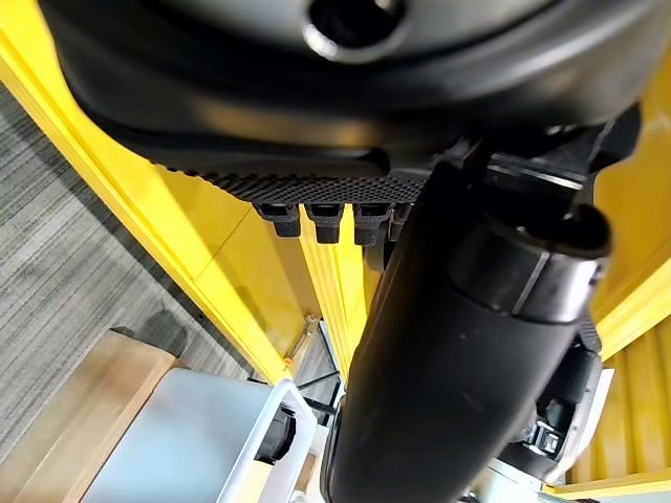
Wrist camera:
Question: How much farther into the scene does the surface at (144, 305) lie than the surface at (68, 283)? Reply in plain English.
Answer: The surface at (144, 305) sits deeper in the scene than the surface at (68, 283), by 0.142 m.

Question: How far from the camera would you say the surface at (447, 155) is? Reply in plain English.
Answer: Seen from the camera, the surface at (447, 155) lies at a depth of 0.061 m.

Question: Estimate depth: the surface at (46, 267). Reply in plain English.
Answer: The z-distance from the camera to the surface at (46, 267) is 0.633 m.

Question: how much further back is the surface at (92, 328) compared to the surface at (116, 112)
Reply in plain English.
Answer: The offset in depth of the surface at (92, 328) relative to the surface at (116, 112) is 0.656 m.

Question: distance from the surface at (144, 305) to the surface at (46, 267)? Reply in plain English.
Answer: The segment joining the surface at (144, 305) and the surface at (46, 267) has a length of 0.217 m.

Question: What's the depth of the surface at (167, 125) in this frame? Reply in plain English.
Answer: The depth of the surface at (167, 125) is 0.062 m.

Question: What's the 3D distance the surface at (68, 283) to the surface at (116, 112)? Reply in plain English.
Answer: The segment joining the surface at (68, 283) and the surface at (116, 112) has a length of 0.816 m.

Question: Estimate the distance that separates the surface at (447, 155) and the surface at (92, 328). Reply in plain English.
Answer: The segment joining the surface at (447, 155) and the surface at (92, 328) has a length of 0.906 m.

